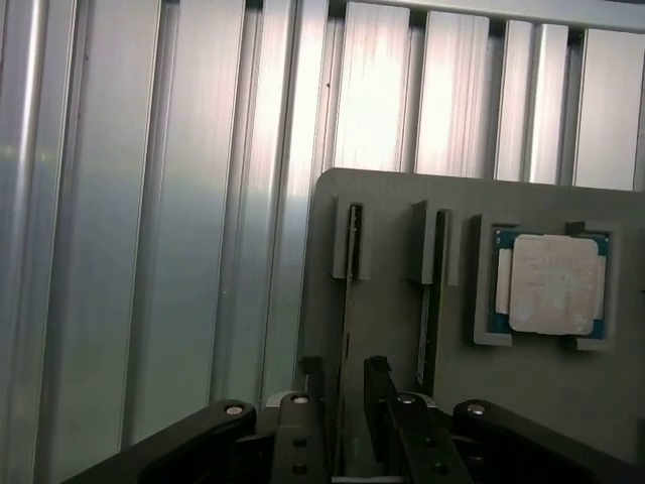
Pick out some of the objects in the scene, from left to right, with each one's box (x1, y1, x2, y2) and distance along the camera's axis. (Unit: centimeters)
1. gray plastic tray: [299, 169, 645, 474], 18.5 cm
2. silver computer processor: [507, 234, 605, 335], 17.1 cm

